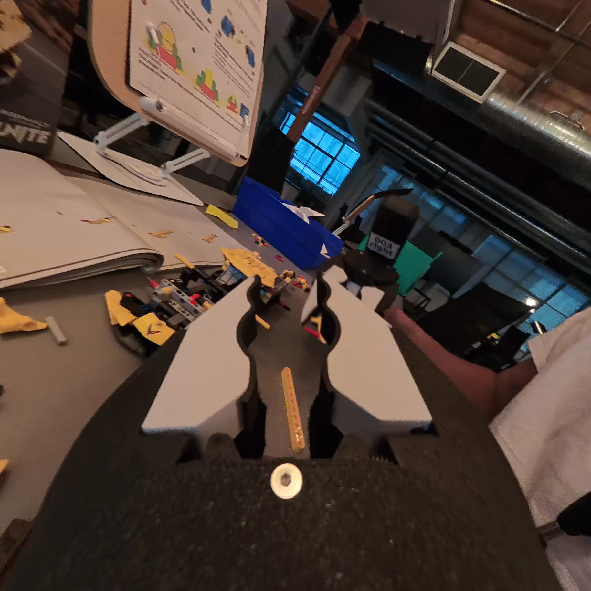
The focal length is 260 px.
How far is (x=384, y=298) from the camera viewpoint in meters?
0.303

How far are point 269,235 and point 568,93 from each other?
14.947 ft

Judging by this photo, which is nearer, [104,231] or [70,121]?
[104,231]

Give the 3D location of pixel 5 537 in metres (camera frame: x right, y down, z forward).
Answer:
(-0.107, 0.090, 0.093)

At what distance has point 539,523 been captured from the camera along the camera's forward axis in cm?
23.6

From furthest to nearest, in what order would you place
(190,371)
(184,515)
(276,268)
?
(276,268) → (190,371) → (184,515)

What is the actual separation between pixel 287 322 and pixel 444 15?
0.823 metres

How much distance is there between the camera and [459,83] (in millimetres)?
2891

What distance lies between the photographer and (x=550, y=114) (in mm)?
2740

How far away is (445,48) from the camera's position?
2864 millimetres

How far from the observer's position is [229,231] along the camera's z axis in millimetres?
567

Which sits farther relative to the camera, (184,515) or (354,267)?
(354,267)

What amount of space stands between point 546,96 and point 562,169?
3.159 feet

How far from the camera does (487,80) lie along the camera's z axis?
9.152 ft

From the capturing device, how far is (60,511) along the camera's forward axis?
47 millimetres

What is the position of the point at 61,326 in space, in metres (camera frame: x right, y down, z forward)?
(-0.159, 0.022, 0.175)

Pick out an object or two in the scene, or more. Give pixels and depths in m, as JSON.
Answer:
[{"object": "yellow beam", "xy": [292, 409], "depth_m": 0.232}]

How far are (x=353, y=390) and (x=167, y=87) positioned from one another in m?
0.510
